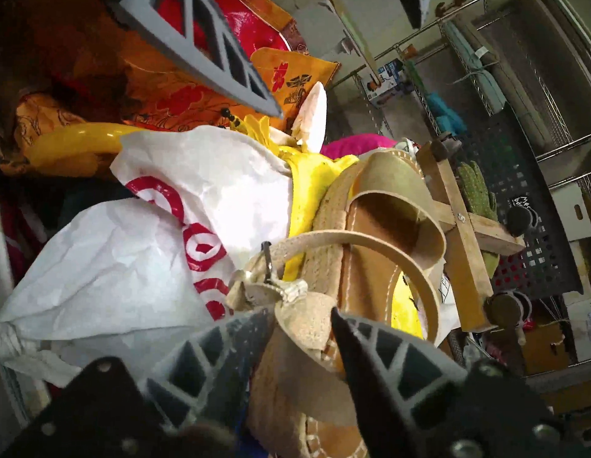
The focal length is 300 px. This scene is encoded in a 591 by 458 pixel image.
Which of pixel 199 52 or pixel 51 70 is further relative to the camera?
pixel 51 70

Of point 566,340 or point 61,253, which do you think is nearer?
point 61,253

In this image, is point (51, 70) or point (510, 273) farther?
point (510, 273)

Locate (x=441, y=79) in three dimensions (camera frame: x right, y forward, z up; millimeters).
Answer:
(1121, 2157, 1153)

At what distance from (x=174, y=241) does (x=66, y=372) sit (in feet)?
0.323

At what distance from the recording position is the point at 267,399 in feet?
0.486

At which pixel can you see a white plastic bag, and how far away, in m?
(148, 258), 0.159 m

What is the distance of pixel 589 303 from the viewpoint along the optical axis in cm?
151.7

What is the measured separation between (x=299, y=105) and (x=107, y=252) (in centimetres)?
32.1

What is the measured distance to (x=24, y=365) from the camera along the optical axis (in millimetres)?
147

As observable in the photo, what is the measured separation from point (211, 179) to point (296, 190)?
8.0cm

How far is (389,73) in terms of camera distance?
7.170 feet

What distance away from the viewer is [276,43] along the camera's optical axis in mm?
453

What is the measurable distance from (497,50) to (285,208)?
2.592m

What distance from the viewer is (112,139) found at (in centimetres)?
15.6

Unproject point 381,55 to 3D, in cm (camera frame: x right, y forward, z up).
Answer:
(67.8, 224.2, 136.7)

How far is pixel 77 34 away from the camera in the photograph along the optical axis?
14.8 cm

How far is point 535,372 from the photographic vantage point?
169.5 centimetres
